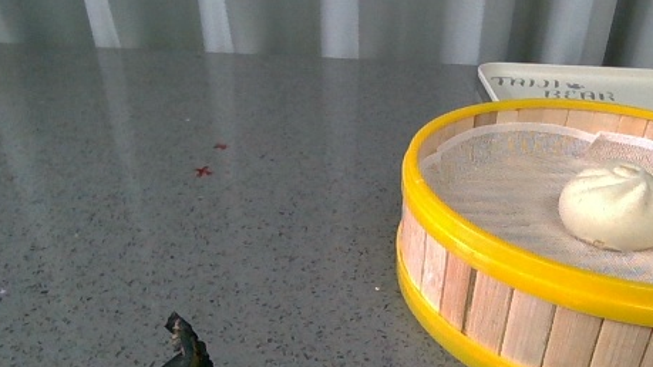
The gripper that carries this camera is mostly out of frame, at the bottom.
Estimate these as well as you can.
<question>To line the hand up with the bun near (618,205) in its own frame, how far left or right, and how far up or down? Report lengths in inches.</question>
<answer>4.1 in to the right, 2.2 in down</answer>
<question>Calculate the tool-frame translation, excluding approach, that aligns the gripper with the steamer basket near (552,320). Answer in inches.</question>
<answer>2.1 in to the right, 2.6 in down</answer>
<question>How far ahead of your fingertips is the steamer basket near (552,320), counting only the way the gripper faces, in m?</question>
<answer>approximately 0.099 m</answer>
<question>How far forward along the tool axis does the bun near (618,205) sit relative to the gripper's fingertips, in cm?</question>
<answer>approximately 17.9 cm</answer>
